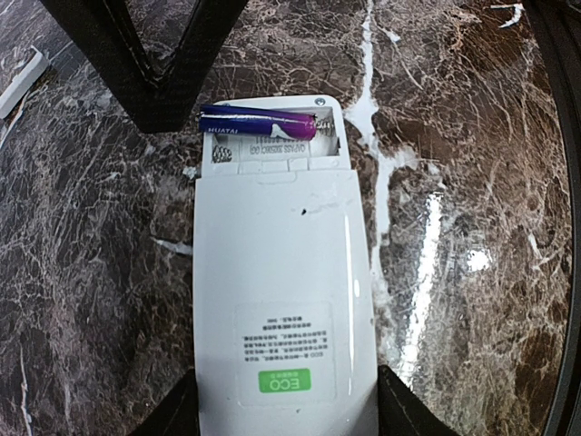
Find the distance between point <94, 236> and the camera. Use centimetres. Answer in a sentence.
In this image, the depth of point <94, 236> is roughly 11.9 cm.

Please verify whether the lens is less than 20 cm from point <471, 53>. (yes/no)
yes

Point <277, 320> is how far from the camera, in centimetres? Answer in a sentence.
Relative to the camera, point <277, 320> sits at a depth of 8.7 cm.

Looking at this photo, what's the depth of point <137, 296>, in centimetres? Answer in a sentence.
As far as I can tell, point <137, 296> is 11.0 cm from the camera.

